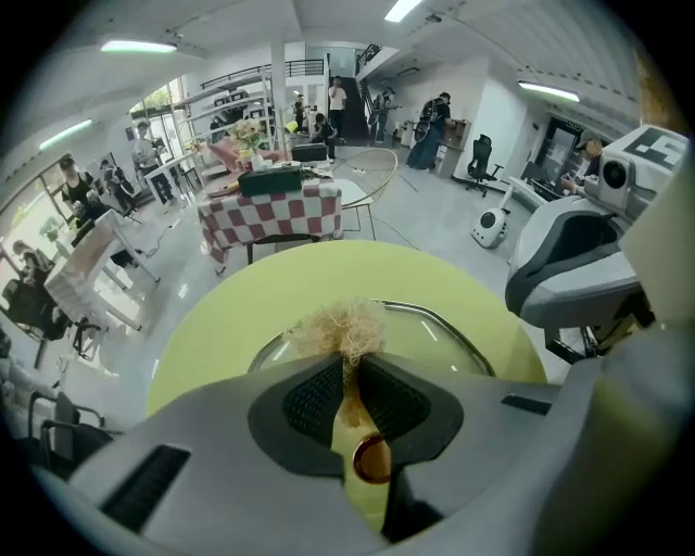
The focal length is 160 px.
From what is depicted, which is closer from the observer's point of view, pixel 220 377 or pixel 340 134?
pixel 220 377

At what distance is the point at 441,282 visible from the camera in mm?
257

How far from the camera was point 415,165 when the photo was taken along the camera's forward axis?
10.858ft

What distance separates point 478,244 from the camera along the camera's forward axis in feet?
5.347

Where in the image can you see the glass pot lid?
(440,326)

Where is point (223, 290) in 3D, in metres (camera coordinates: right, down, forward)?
(-0.195, 0.026, 0.219)

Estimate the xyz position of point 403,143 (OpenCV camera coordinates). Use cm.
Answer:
(166.5, -395.9, 409.7)

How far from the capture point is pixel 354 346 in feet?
0.337

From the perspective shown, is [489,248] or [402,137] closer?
[489,248]

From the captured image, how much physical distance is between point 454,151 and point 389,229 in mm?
3209

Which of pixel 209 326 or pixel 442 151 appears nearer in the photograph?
pixel 209 326

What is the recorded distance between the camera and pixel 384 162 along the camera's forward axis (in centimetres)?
339.9

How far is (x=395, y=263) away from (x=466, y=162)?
4434 millimetres

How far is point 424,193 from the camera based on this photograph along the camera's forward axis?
239.7cm

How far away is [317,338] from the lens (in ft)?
0.365

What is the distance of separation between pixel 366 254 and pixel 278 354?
0.681 ft

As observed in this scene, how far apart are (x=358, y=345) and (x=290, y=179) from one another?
0.651m

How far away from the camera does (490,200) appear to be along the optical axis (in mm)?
2710
